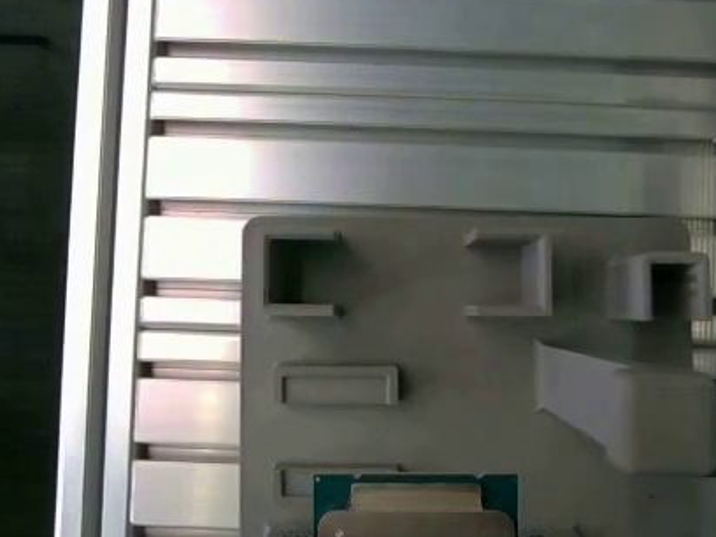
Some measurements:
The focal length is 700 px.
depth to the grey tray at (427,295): 0.333 meters
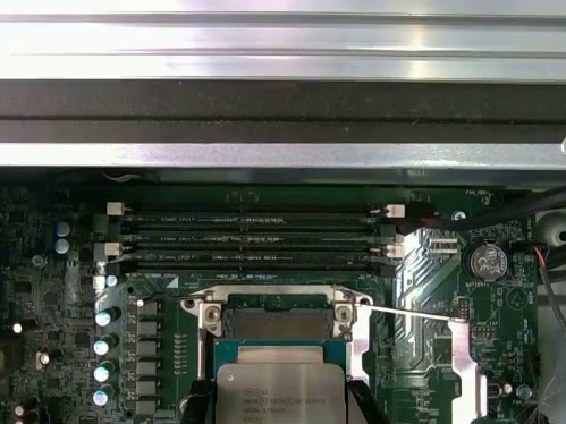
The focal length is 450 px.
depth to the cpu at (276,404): 0.143 meters
